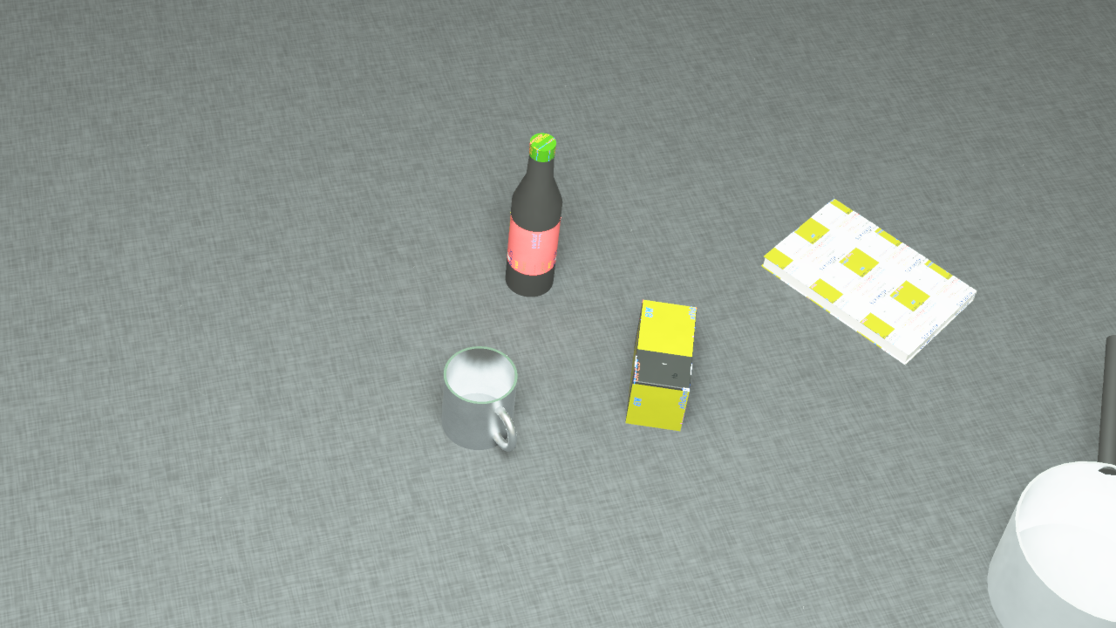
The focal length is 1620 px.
[INFO] the book at pixel x=869, y=280 end-to-end length: 23 cm
[INFO] the mug at pixel x=479, y=384 real width: 8 cm
[INFO] width across the box at pixel x=662, y=365: 7 cm
[INFO] true length of the box at pixel x=662, y=365: 15 cm
[INFO] width across the bottle at pixel x=534, y=222: 6 cm
